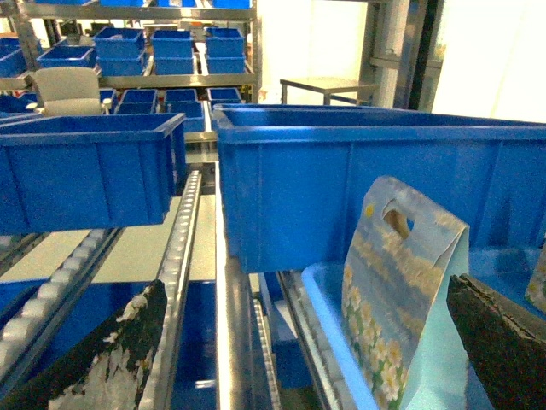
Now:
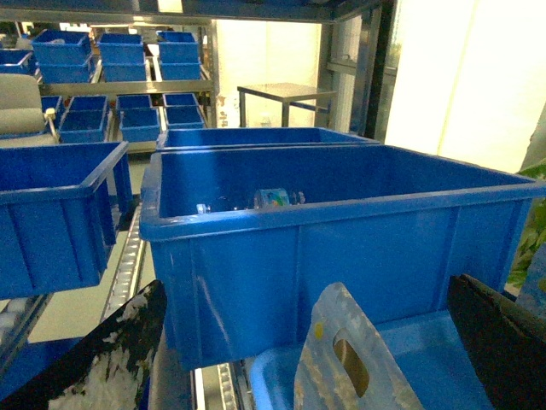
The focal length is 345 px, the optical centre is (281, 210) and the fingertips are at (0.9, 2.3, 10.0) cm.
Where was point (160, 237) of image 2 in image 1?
[235, 139]
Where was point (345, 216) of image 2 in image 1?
[391, 137]
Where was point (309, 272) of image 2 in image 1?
[357, 190]
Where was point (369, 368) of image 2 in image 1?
[415, 215]
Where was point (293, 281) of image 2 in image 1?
[343, 196]
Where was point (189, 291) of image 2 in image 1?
[255, 195]
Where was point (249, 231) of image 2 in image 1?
[308, 143]
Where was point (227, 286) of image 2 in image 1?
[286, 195]
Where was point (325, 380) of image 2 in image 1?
[374, 246]
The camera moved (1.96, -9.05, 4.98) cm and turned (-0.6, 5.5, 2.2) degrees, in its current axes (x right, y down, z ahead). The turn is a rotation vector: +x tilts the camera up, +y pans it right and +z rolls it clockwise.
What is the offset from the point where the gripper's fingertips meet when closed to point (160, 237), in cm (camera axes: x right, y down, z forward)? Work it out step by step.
Same point in image 1: (235, 139)
Lens distortion: small
With the camera's turn undone = (235, 139) rotated by (0.6, -5.5, -2.2) degrees = (198, 136)
Parallax in y = 136 - 237 = -101 px
Pixels from centre = 136 - 210 = -74 px
Depth = (focal length * move down - pixels from centre * move ahead) / parallax = (345 * (-9.05) - (-74) * 4.98) / (-101) = (-3122.25 - (-368.52)) / (-101) = -2753.73 / (-101) = 27.3 cm
Right of the camera = (x - centre x) * depth / focal length = (160 - 281) * 27.3 / 345 = -9.6 cm
Down from the camera = (y - centre y) * depth / focal length = (237 - 210) * 27.3 / 345 = 2.1 cm
From the fingertips = (right, down, depth) - fingertips = (-9.6, 2.1, 27.3) - (0.9, 2.3, 10.0) = (-10.5, -0.2, 17.3) cm
Would closing now pinch that exact spot? no
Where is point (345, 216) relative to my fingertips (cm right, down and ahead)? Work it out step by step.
Same point in image 1: (391, 137)
Lens distortion: small
With the camera's turn undone = (391, 137) rotated by (0.6, -5.5, -2.2) degrees = (353, 132)
Parallax in y = 132 - 216 = -84 px
Pixels from centre = 132 - 210 = -78 px
Depth = (focal length * move down - pixels from centre * move ahead) / parallax = (345 * (-9.05) - (-78) * 4.98) / (-84) = (-3122.25 - (-388.44)) / (-84) = -2733.81 / (-84) = 32.5 cm
Right of the camera = (x - centre x) * depth / focal length = (345 - 281) * 32.5 / 345 = 6.0 cm
Down from the camera = (y - centre y) * depth / focal length = (216 - 210) * 32.5 / 345 = 0.6 cm
From the fingertips = (right, down, depth) - fingertips = (6.0, 0.6, 32.5) - (0.9, 2.3, 10.0) = (5.1, -1.7, 22.5) cm
Would closing now pinch that exact spot? no
